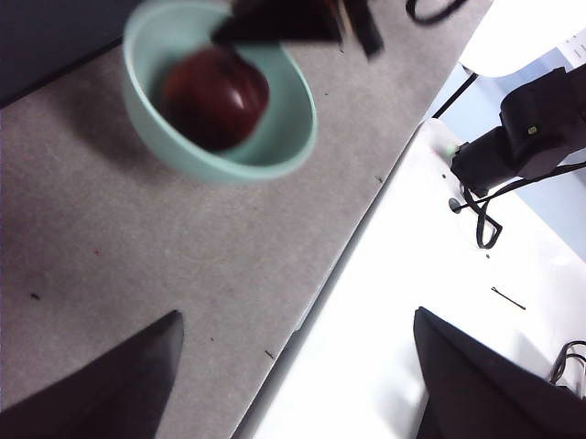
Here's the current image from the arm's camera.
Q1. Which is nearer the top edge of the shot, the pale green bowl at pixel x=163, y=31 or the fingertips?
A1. The pale green bowl at pixel x=163, y=31

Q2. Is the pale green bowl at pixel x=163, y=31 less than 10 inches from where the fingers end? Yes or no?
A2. Yes

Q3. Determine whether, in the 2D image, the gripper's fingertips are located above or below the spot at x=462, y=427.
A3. Above

